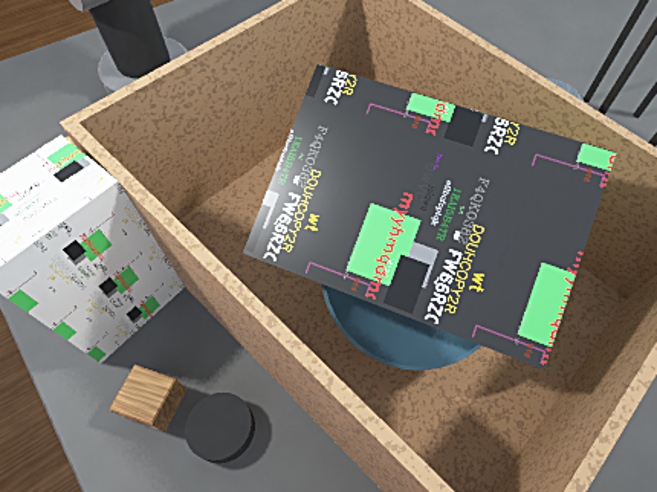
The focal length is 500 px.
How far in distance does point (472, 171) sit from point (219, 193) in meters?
0.300

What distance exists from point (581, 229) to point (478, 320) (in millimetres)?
89

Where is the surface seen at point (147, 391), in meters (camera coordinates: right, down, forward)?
(-0.138, 0.113, 0.417)

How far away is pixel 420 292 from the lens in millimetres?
335

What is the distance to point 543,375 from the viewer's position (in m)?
0.445

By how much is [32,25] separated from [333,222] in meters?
2.072

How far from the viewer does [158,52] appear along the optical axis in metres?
0.568

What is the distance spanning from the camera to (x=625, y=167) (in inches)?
14.96

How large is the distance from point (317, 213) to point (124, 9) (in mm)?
318

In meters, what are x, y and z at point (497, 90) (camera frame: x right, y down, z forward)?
(0.152, -0.138, 0.431)

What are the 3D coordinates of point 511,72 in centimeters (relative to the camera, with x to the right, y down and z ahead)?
(15.5, -14.7, 40.7)

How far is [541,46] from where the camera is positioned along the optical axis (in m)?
0.661

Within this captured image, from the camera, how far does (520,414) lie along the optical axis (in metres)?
0.429

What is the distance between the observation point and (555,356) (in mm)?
452

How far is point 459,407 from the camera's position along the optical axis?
0.434m

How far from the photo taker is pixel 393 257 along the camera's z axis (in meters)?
0.343
